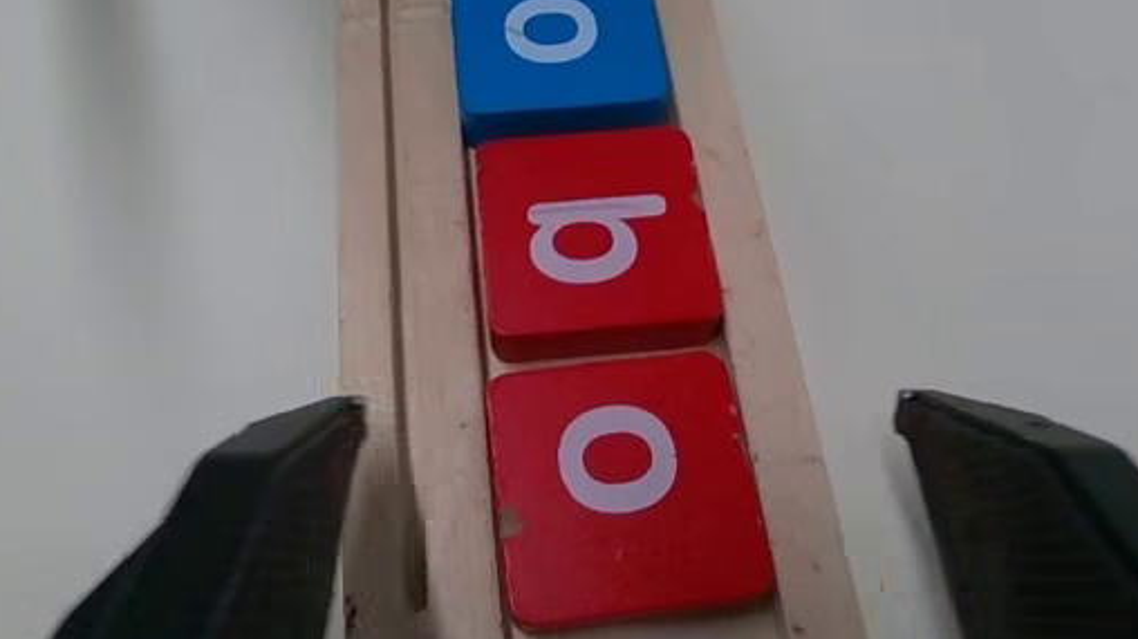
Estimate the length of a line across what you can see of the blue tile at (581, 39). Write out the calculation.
Actual span ≈ 2.9 cm
Opposite edges: (458, 53), (659, 31)
Apparent span = √((659 - 458)² + (53 - 31)²) = 202 px
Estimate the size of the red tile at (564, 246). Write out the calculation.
Actual span ≈ 2.9 cm
Opposite edges: (482, 253), (707, 234)
Apparent span = √((707 - 482)² + (253 - 234)²) = 226 px
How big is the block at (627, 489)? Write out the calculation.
Actual span ≈ 2.9 cm
Opposite edges: (611, 362), (644, 618)
Apparent span = √((644 - 611)² + (618 - 362)²) = 258 px
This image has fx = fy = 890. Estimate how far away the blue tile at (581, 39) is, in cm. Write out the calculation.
Depth = focal length · actual span / apparent span = 890 · 2.9 / 202 = 12.8 cm
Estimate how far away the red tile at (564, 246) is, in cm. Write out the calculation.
Depth = focal length · actual span / apparent span = 890 · 2.9 / 226 = 11.4 cm
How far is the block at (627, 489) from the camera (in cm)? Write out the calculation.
Depth = focal length · actual span / apparent span = 890 · 2.9 / 258 = 10.0 cm
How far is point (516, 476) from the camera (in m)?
0.099
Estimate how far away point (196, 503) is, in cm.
7.0
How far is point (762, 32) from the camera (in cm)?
14.9
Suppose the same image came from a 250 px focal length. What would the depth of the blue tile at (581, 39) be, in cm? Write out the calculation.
Depth = focal length · actual span / apparent span = 250 · 2.9 / 202 = 3.6 cm
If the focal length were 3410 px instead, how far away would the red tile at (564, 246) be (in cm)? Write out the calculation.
Depth = focal length · actual span / apparent span = 3410 · 2.9 / 226 = 43.8 cm
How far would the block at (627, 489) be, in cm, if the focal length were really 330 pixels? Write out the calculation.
Depth = focal length · actual span / apparent span = 330 · 2.9 / 258 = 3.7 cm
